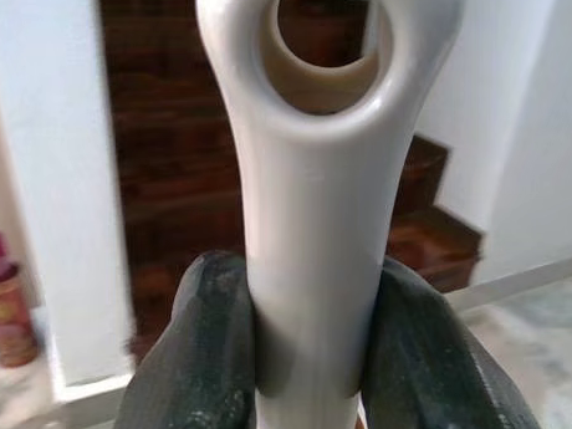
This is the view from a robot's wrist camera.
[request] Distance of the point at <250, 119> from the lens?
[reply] Roughly 6.2 centimeters.
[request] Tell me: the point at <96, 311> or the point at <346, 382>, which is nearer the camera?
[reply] The point at <346, 382> is in front.
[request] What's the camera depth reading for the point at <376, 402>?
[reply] 7.5 centimeters or so.
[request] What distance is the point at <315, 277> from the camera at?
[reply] It's roughly 7.0 centimeters from the lens.
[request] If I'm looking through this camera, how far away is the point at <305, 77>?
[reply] Estimated at 6.9 centimeters.
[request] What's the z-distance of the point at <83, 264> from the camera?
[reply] It's 82.9 centimeters away.
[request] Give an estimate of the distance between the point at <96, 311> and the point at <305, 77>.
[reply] Estimated: 88.6 centimeters.
